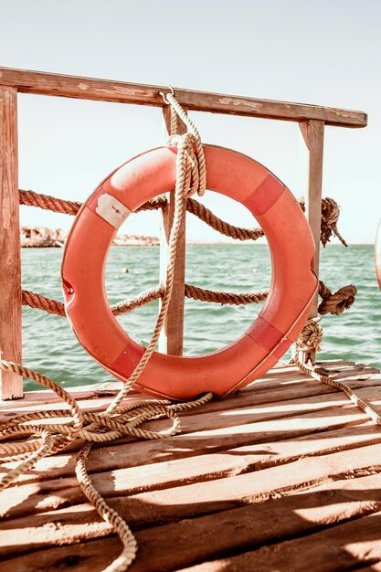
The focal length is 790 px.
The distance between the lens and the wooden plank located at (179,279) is 2.43 m.
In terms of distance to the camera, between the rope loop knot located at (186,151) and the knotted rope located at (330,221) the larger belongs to the knotted rope.
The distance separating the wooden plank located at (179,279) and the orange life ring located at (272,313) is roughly 0.31 m.
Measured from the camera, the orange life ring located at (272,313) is 2.35 m away.
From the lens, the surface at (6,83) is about 2.23 m away.
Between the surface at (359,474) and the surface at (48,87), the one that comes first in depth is the surface at (359,474).
